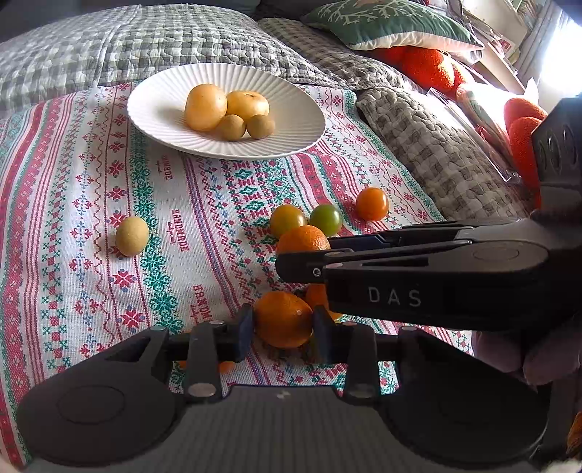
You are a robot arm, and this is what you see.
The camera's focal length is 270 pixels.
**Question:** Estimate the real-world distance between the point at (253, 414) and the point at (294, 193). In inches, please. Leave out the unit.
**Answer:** 8.5

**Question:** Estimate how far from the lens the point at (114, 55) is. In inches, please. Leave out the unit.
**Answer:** 9.9

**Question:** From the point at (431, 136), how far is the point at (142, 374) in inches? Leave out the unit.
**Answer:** 16.7

